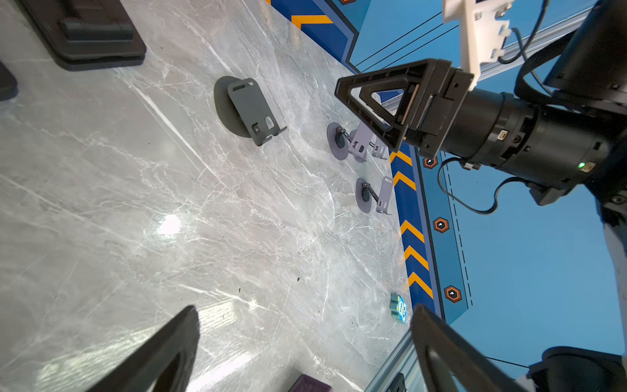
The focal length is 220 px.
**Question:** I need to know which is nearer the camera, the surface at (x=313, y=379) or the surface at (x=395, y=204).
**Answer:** The surface at (x=313, y=379)

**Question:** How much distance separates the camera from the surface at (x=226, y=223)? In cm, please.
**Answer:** 27.1 centimeters

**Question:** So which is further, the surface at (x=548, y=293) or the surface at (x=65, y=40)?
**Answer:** The surface at (x=548, y=293)

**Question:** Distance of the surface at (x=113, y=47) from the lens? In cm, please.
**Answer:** 19.5 centimeters

